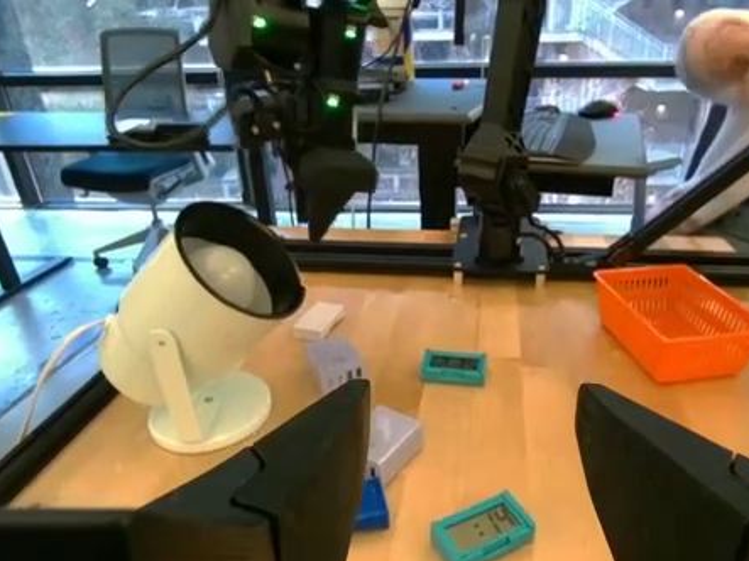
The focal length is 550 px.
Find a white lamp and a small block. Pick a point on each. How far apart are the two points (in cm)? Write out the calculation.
White lamp: pixel (215, 288), depth ≈ 40.4 cm
Small block: pixel (320, 320), depth ≈ 61.9 cm
Offset in the image plane ≈ 4.7 cm
Depth offset = 61.9 − 40.4 = 21.5 cm
Total distance = √(offset in the image plane² + depth offset²) = √(4.7² + 21.5²) = 22.0 cm
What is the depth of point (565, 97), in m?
3.214
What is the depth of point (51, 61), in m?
3.214
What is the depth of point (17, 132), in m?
2.098
